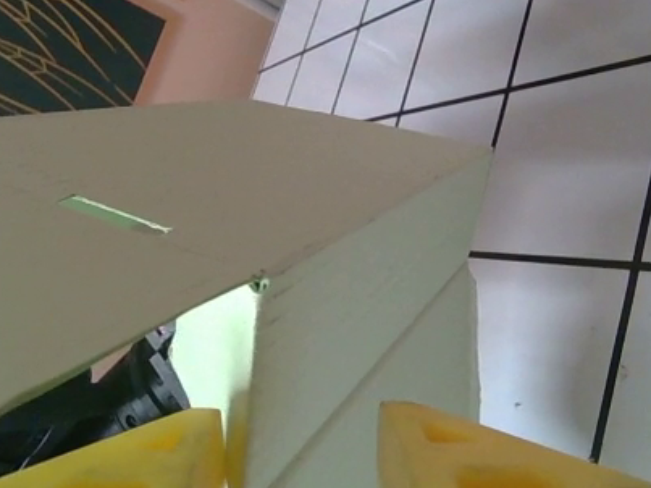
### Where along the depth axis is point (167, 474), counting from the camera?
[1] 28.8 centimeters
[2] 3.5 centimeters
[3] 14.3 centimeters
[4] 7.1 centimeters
[4] 7.1 centimeters

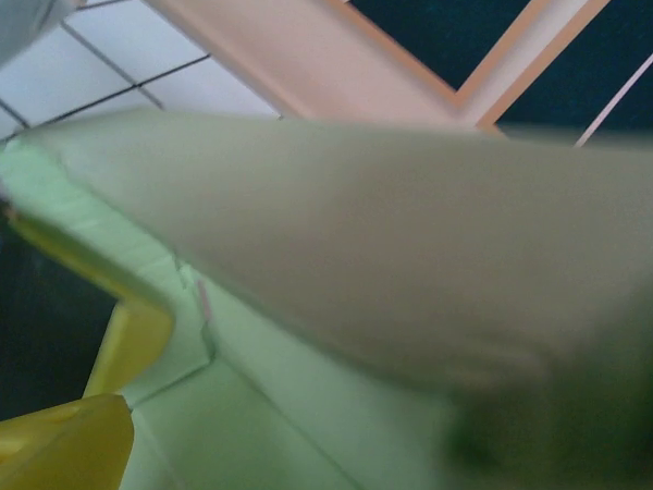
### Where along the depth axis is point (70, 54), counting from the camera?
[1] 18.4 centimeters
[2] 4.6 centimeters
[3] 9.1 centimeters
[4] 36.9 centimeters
[4] 36.9 centimeters

